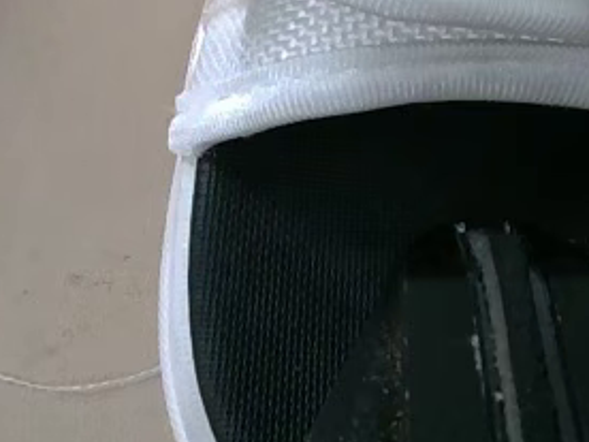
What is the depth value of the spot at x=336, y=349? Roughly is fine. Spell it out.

Four inches

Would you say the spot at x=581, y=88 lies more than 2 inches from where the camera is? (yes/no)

Yes

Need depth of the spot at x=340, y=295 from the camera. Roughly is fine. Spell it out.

Four inches

